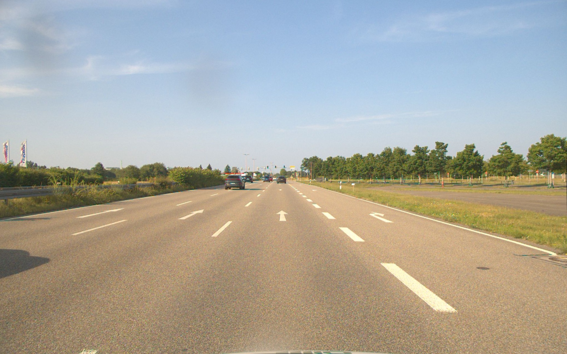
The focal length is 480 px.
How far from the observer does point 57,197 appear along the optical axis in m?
21.1

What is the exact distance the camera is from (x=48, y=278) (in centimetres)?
695

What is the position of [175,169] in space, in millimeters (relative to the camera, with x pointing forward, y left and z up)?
(50152, 11863, 474)

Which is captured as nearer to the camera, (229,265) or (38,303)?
(38,303)

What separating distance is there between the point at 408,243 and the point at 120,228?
8029mm

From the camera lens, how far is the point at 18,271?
24.7 feet

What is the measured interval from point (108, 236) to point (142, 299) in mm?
6539

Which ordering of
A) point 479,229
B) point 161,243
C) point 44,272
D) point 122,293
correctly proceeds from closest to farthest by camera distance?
point 122,293 < point 44,272 < point 161,243 < point 479,229

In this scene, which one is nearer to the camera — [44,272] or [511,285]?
[511,285]

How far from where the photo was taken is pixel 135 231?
12912 millimetres

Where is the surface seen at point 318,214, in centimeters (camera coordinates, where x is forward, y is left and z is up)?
(1946, -123, -156)

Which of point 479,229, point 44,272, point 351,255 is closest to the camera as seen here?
point 44,272

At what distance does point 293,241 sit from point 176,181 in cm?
3828

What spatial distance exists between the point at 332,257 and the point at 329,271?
1.44 m

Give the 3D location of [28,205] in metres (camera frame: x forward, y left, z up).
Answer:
(19.42, 10.56, -1.23)

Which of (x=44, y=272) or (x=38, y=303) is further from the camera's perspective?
(x=44, y=272)

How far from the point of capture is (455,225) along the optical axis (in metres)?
15.1

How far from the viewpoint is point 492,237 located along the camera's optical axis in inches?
488

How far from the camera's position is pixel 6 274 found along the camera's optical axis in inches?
284

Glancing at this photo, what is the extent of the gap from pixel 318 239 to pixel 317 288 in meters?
5.05

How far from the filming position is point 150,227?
46.0 feet

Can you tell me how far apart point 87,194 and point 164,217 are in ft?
29.9

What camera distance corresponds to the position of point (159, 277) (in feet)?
23.6
